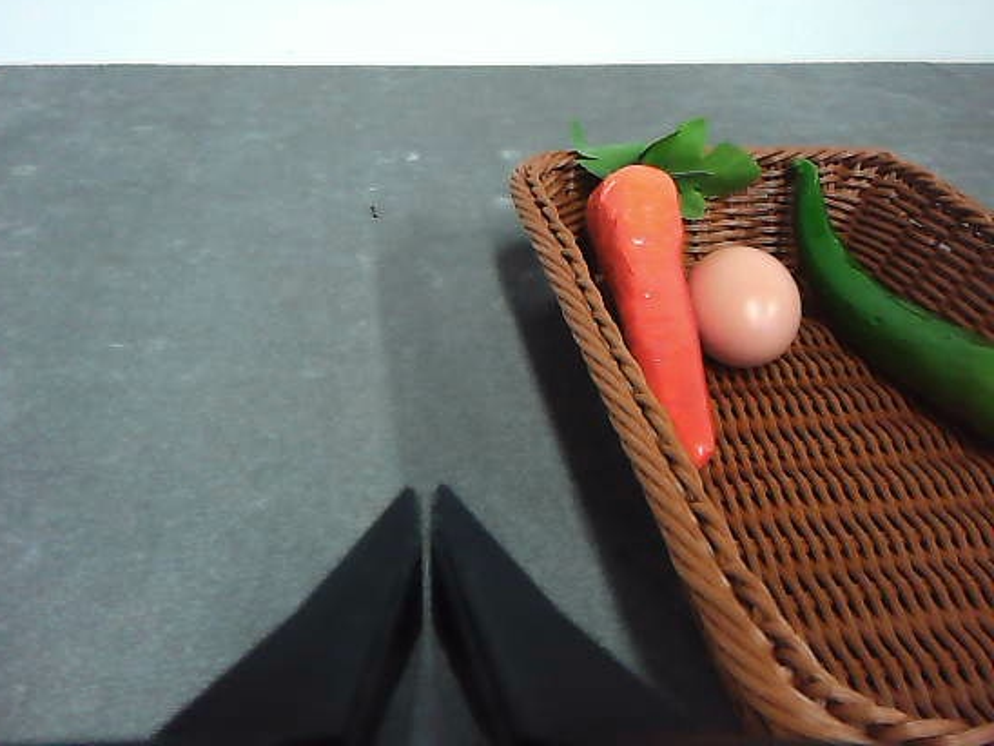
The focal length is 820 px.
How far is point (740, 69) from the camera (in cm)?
72.5
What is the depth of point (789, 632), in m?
0.172
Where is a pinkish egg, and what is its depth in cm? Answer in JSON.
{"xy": [746, 300], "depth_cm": 31.6}
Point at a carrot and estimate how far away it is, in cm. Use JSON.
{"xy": [633, 209], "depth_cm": 33.6}
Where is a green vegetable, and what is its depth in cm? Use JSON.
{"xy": [935, 356], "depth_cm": 30.3}
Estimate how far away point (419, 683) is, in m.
0.229
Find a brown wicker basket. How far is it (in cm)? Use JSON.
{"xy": [831, 541], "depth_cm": 26.0}
